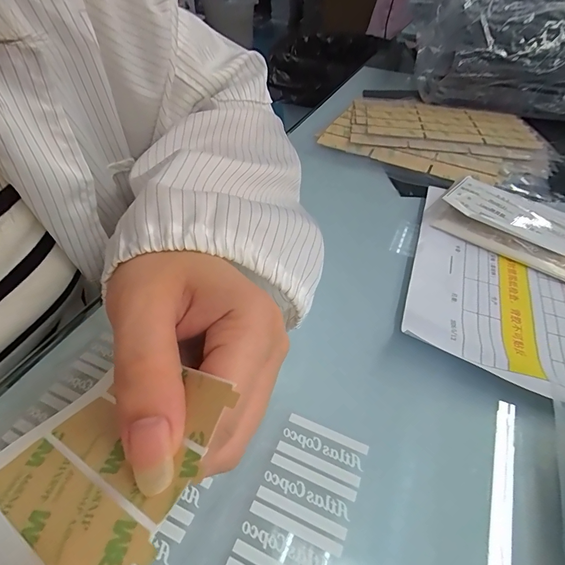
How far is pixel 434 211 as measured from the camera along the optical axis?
0.311 meters

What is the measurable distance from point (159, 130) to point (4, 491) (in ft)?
0.777

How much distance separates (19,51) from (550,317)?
333mm

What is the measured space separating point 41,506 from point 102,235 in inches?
7.33

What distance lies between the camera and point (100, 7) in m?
0.205

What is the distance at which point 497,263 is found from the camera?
10.60 inches

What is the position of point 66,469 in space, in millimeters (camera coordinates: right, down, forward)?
(-66, 57, 110)

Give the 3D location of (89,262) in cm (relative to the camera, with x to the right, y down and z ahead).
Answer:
(-13.5, -1.4, 25.1)

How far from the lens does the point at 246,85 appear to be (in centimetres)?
29.1

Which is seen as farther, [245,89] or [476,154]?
[476,154]

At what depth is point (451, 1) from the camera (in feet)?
1.451

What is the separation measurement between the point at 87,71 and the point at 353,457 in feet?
0.872

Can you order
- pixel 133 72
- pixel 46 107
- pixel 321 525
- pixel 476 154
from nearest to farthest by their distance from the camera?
pixel 321 525, pixel 46 107, pixel 133 72, pixel 476 154

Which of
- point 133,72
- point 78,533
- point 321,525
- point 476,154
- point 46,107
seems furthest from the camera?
point 476,154

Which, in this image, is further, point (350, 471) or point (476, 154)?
point (476, 154)

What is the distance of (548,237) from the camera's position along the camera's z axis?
274 millimetres

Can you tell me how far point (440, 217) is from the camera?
306 millimetres

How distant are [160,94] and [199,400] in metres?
0.222

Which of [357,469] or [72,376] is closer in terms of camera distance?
[357,469]

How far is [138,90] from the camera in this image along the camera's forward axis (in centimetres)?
24.0

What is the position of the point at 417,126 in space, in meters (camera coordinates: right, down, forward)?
(0.153, -0.177, 0.408)

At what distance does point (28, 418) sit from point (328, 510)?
15.6cm

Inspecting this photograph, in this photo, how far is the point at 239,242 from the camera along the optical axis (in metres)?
0.161
